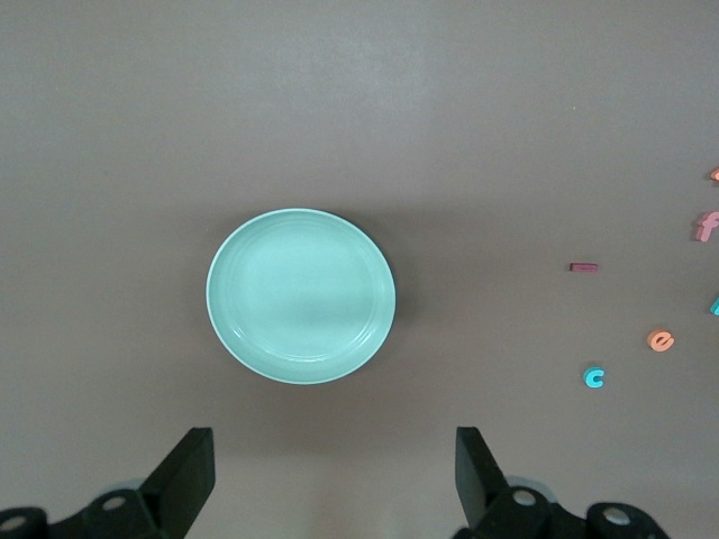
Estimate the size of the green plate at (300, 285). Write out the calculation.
True span ≈ 19.6 cm
Edges: (207, 296), (394, 296)
Apparent span = 394 - 207 = 187 px
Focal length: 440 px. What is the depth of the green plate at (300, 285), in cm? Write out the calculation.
Depth = focal length · true span / apparent span = 440 · 19.6 / 187 = 46.1 cm
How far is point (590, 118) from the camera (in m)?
0.43
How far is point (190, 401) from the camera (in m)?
0.52
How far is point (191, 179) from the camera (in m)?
0.44
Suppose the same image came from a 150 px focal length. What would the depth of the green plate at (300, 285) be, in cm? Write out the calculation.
Depth = focal length · true span / apparent span = 150 · 19.6 / 187 = 15.7 cm
